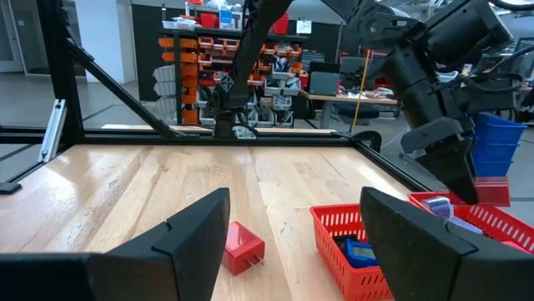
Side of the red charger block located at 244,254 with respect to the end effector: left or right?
From what I can see, left.
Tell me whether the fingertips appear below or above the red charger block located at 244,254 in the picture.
The fingertips appear above the red charger block located at 244,254 in the picture.
